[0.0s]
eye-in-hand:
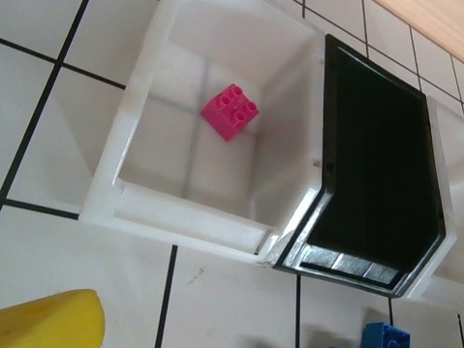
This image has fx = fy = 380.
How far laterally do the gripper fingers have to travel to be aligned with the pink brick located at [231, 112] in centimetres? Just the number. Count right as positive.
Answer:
-4.4
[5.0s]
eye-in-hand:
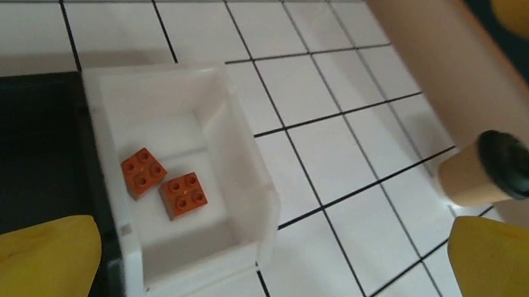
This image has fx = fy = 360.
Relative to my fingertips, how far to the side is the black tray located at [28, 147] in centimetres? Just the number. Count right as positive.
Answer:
-20.0
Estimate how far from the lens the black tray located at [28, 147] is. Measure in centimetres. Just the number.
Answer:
29.0
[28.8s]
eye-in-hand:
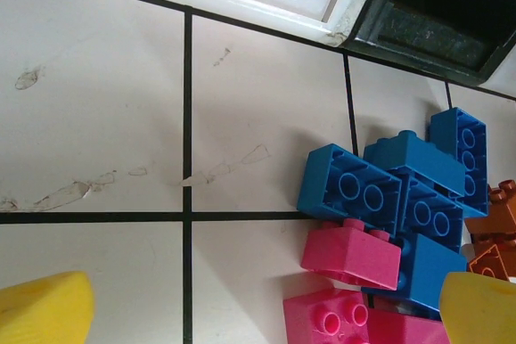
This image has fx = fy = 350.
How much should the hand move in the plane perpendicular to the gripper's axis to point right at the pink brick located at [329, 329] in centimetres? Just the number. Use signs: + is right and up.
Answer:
2.7, -5.5
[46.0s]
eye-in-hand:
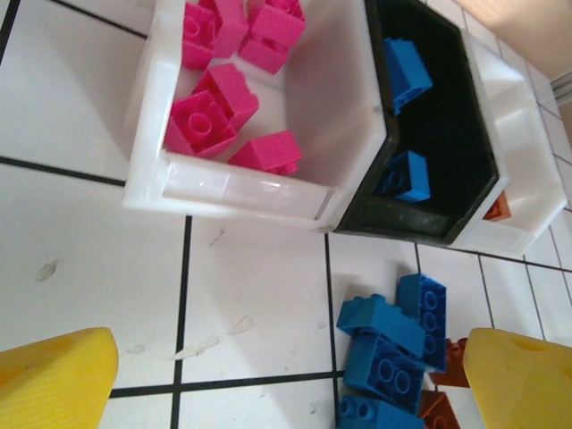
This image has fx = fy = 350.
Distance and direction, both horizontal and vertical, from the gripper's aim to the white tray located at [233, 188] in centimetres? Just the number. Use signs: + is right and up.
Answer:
-2.7, 0.7
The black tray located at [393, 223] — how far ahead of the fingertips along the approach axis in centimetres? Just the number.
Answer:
14.4
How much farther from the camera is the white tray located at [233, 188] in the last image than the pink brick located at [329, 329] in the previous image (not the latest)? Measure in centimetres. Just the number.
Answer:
2.9
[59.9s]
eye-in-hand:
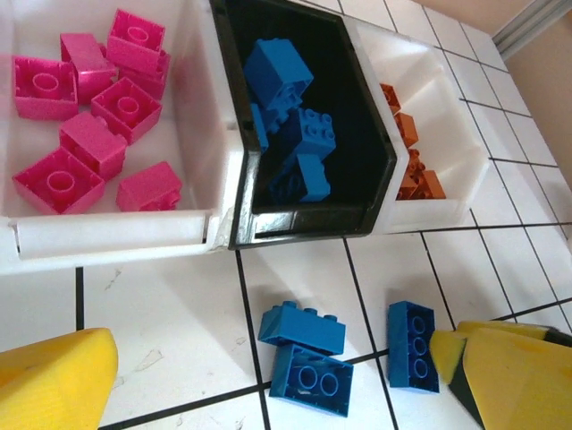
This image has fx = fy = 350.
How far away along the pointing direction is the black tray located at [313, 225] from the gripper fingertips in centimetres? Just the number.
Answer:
15.2
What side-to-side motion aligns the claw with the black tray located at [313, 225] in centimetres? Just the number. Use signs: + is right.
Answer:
1.8
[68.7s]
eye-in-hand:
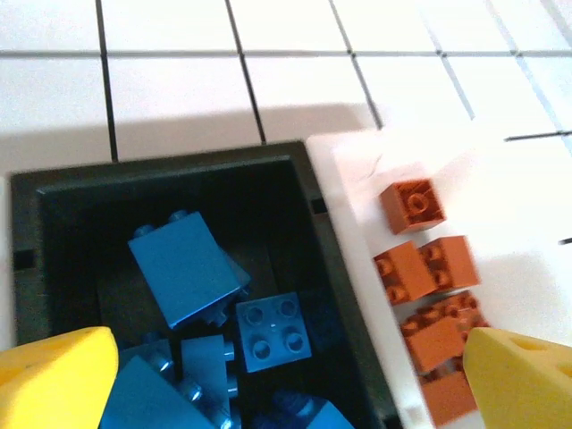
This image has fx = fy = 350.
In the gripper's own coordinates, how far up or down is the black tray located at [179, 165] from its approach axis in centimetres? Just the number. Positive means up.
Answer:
2.6
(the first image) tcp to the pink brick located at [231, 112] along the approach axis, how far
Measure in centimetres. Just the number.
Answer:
21.6
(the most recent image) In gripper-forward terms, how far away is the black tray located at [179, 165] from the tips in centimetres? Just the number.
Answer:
7.3
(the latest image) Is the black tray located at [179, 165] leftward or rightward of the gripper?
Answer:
left
